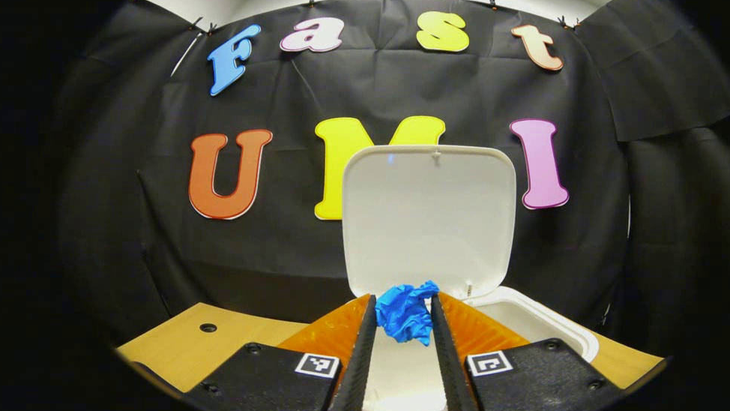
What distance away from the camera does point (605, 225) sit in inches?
17.28

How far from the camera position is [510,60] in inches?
21.82

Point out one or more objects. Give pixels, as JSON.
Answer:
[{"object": "bin", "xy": [530, 318]}]

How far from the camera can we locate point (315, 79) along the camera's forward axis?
23.26 inches

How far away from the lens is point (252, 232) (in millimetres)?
571

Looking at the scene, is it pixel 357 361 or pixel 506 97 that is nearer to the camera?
pixel 357 361

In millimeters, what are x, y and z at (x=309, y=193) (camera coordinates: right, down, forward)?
(-136, -31, 575)

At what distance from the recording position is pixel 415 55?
58.7 centimetres

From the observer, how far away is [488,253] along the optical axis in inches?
8.38

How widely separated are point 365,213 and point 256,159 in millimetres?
492

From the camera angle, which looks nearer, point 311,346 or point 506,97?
point 311,346

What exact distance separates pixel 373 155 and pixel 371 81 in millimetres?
519

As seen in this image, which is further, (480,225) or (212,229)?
(212,229)

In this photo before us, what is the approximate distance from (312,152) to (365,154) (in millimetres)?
418

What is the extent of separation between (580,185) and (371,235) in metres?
0.687

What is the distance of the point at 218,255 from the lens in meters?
0.570

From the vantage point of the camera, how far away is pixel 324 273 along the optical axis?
0.556 m

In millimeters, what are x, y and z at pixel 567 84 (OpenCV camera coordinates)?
(664, -468, 483)
